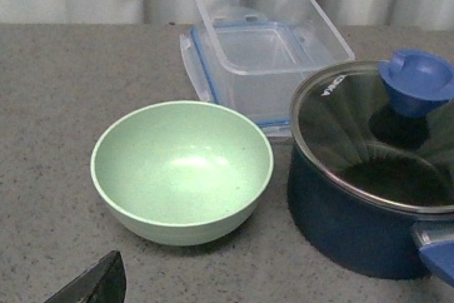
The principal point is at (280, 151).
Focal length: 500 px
### Output the position of the dark blue saucepan relative to the camera: x, y, z in centimetres, axes x right, y up, z backward.
(9.5, 1.3, -36.9)

